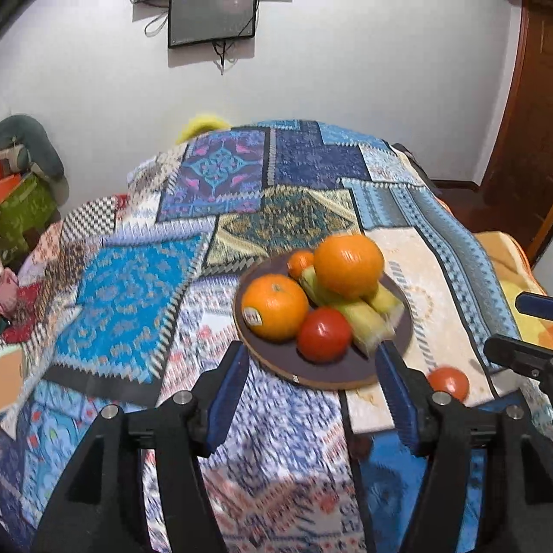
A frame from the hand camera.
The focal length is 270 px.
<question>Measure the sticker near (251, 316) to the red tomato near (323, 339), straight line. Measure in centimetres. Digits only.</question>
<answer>6.6</answer>
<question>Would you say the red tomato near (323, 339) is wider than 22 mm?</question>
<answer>Yes</answer>
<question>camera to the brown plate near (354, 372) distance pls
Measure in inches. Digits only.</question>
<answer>9.0</answer>
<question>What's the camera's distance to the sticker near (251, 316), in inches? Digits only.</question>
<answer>8.9</answer>
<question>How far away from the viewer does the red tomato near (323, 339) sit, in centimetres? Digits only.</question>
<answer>21.9</answer>
